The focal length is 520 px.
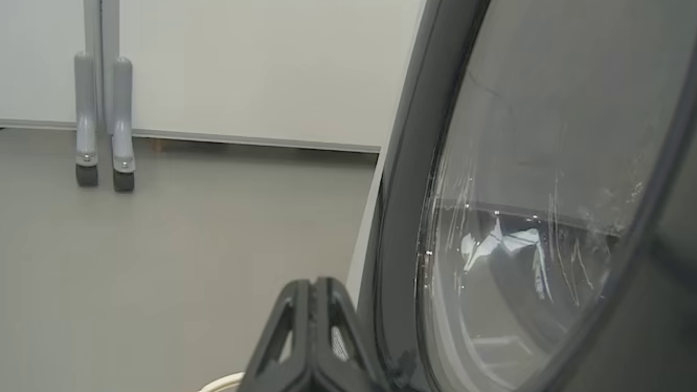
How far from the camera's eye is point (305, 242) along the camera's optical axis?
109.3 centimetres

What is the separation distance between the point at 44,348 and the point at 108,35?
0.667 metres

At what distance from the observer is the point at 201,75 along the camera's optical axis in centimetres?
115.0

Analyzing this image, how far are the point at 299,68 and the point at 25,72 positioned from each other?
581 mm

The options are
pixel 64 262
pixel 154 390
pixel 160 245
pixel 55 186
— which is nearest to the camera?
pixel 154 390

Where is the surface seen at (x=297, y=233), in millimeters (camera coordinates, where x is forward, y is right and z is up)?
(1123, -111, -83)

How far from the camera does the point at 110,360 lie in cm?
67.1

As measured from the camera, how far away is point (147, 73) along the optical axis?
1110 mm

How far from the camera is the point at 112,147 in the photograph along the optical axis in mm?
1140

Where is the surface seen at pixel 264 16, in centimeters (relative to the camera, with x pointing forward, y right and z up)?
(113.0, -18.3, 38.6)

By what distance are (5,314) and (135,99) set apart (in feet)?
1.886

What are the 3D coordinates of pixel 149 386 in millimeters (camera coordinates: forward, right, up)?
(647, -261, -249)

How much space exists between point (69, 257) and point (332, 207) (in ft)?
2.018

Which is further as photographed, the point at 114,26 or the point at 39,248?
the point at 114,26

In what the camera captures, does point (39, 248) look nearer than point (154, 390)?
No

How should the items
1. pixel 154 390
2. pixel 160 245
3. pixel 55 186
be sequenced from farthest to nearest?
pixel 55 186
pixel 160 245
pixel 154 390

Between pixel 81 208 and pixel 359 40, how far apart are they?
71.1 cm

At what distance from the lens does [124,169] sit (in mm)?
1125

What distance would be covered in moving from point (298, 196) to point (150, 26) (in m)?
0.512

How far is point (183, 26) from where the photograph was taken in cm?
109.1

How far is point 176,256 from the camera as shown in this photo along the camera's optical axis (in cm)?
93.4

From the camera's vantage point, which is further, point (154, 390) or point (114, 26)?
point (114, 26)

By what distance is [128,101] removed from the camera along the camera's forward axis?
1.122m
